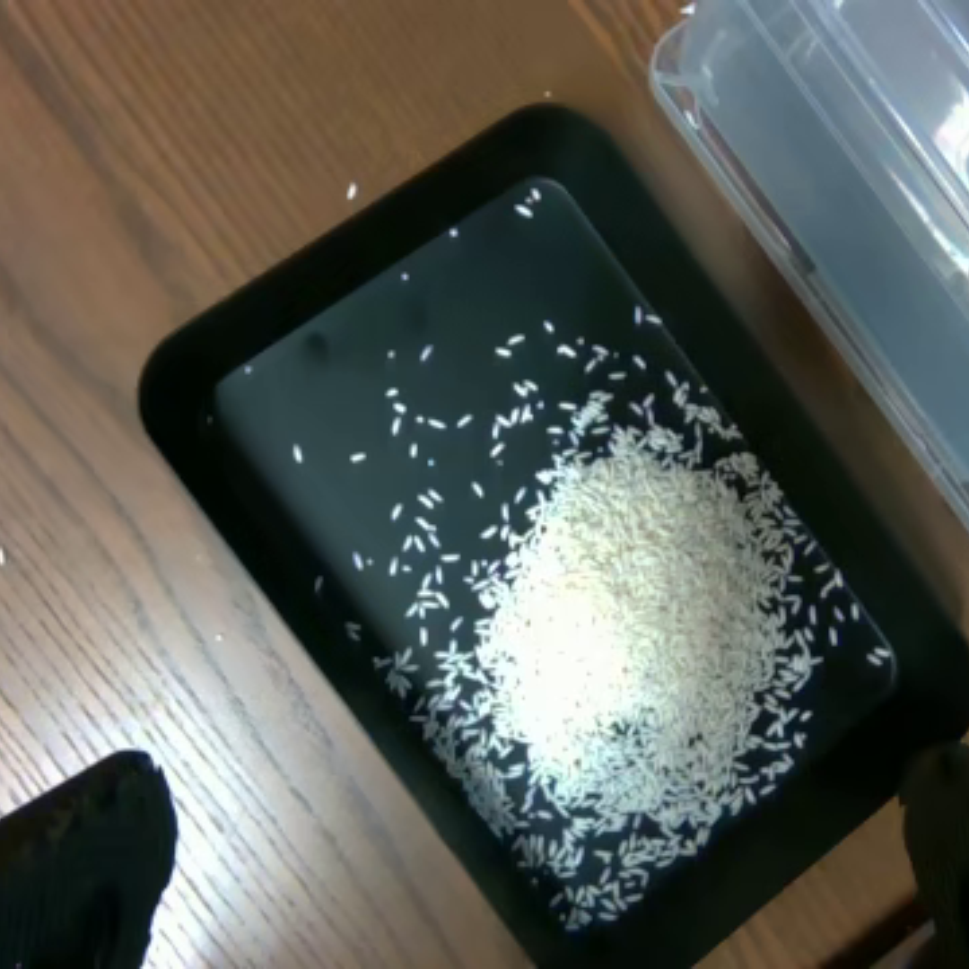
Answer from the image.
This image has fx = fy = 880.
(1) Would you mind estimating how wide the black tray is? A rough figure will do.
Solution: 20 cm.
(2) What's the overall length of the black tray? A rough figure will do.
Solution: 29 cm.
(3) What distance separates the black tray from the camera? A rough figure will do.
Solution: 32 cm.
